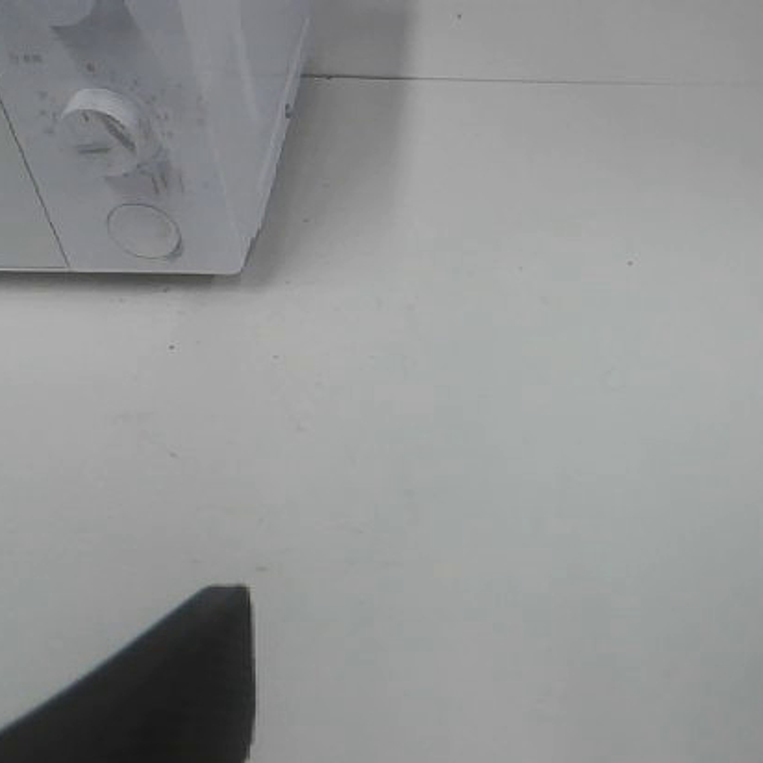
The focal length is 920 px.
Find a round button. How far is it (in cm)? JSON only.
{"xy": [141, 230], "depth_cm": 48.8}
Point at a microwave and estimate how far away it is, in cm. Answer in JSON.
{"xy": [108, 130], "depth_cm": 42.6}
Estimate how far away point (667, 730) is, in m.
0.366
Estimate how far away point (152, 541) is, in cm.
41.8
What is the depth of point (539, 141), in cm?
64.5
